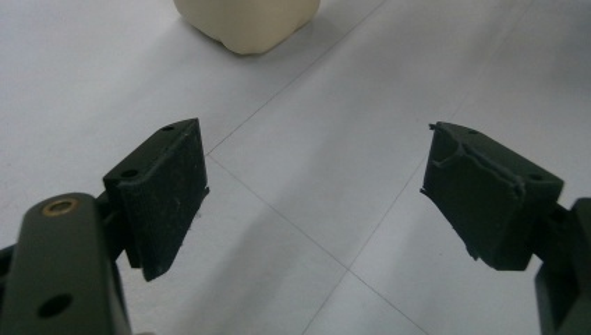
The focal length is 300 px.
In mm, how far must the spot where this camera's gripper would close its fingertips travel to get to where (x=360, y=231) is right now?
59

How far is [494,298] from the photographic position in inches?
5.34

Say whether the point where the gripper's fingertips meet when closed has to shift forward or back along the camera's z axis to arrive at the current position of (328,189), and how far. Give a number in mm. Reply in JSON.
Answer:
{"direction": "forward", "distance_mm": 48}

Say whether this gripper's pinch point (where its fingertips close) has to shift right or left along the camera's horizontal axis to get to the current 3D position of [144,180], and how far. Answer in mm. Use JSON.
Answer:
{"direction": "left", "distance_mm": 41}

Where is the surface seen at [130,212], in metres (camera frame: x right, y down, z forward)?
(-0.040, 0.011, 0.073)

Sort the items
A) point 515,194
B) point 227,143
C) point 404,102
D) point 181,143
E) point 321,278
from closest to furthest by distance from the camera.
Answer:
1. point 515,194
2. point 181,143
3. point 321,278
4. point 227,143
5. point 404,102

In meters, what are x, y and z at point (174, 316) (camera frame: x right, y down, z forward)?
(-0.050, 0.061, 0.124)

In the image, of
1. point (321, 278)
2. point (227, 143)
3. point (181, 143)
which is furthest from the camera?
point (227, 143)

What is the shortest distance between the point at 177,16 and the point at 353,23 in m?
0.13

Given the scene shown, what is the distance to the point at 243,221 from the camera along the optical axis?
0.14 m

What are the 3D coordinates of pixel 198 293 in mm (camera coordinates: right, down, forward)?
(-41, 54, 128)

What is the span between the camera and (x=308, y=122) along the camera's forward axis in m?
0.17

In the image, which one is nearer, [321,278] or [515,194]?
[515,194]

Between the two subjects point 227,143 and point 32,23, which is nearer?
point 227,143

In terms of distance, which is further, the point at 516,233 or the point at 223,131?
the point at 223,131

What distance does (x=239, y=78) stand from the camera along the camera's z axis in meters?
0.19

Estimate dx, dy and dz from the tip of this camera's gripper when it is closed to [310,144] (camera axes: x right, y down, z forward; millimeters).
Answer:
(3, -8, 60)

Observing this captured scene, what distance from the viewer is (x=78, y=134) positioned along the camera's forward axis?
162 millimetres

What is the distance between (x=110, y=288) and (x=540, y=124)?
0.23 m

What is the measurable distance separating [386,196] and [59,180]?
0.17 metres

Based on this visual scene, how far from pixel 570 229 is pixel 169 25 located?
0.23m

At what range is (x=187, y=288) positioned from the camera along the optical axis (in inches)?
5.08

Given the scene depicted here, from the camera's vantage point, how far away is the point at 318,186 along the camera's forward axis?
15.6 cm

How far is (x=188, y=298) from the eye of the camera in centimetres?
12.7

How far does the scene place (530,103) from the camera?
19.4cm

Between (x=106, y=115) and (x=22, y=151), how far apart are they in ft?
0.14
